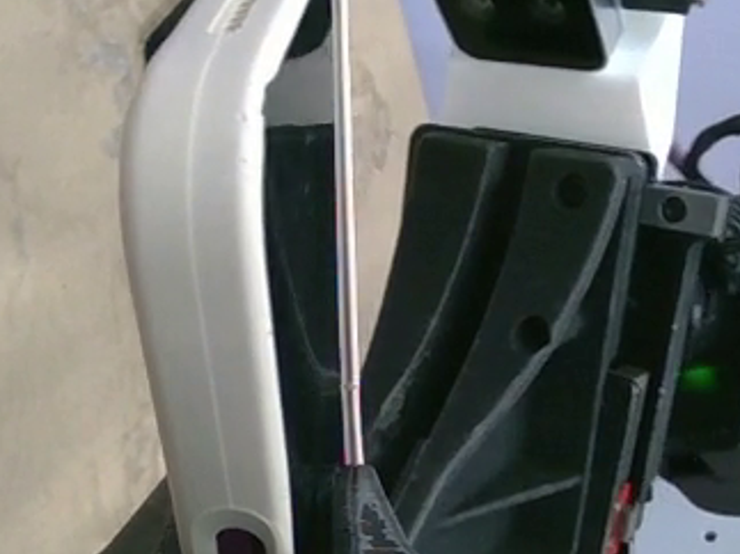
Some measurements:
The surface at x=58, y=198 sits 38.2 centimetres from the camera.
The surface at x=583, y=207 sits 21.6 centimetres from the camera.
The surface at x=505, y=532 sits 22.0 centimetres from the camera.
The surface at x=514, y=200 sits 23.2 centimetres from the camera.
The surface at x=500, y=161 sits 23.1 centimetres from the camera.
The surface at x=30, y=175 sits 37.0 centimetres from the camera.
